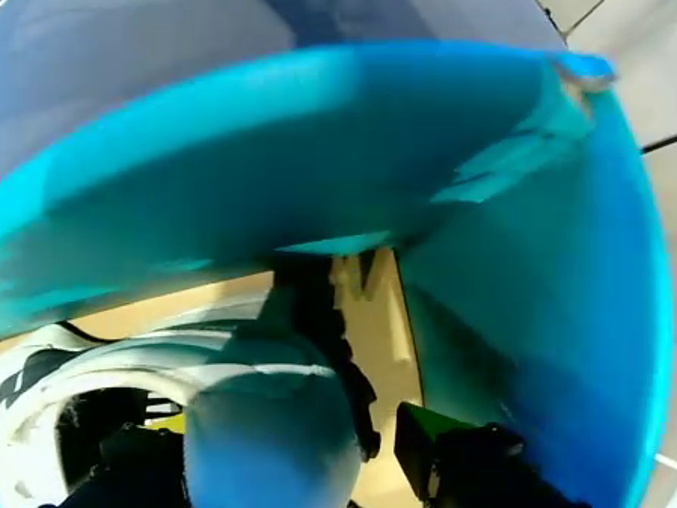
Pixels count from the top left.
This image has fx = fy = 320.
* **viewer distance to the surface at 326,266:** 16 centimetres.
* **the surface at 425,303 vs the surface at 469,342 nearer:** The surface at 469,342.
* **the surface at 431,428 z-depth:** 8 centimetres.
